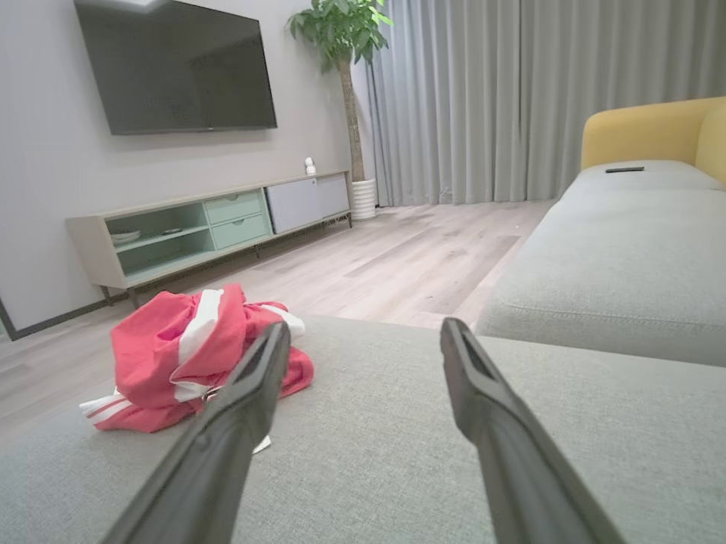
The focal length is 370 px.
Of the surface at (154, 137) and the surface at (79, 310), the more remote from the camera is the surface at (154, 137).
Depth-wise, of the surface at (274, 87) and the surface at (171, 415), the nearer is the surface at (171, 415).
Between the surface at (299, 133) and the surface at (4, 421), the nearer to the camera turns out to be the surface at (4, 421).
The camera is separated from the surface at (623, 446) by 0.8 ft.
